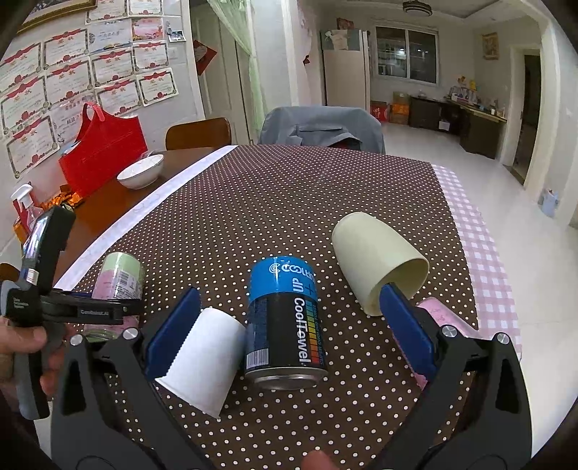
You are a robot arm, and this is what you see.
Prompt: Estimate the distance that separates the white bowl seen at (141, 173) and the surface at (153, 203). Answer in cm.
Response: 14.6 cm.

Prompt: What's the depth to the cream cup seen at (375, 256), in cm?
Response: 18.9 cm.

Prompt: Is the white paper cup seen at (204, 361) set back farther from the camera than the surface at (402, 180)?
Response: No.

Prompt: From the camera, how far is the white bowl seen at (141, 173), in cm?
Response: 51.0 cm.

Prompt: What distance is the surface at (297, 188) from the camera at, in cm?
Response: 43.6 cm.

